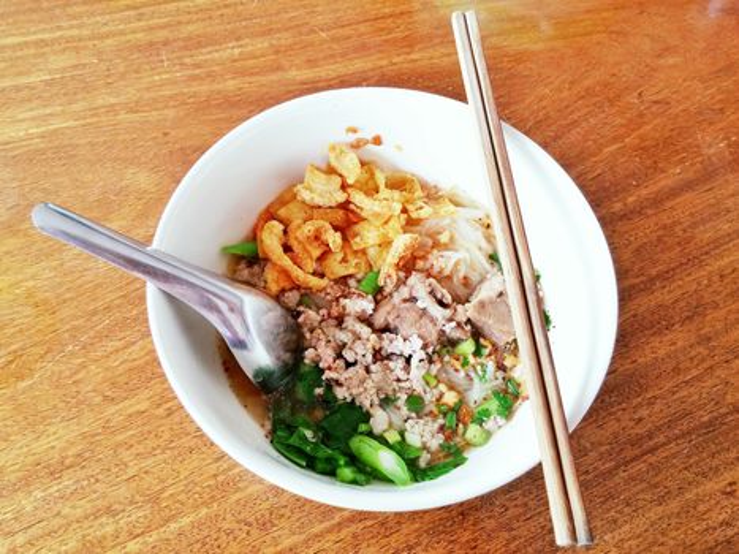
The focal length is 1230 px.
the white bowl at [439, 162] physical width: 7.9in
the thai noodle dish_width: 6.0in
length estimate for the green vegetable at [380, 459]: 1.2in
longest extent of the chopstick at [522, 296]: 8.6in
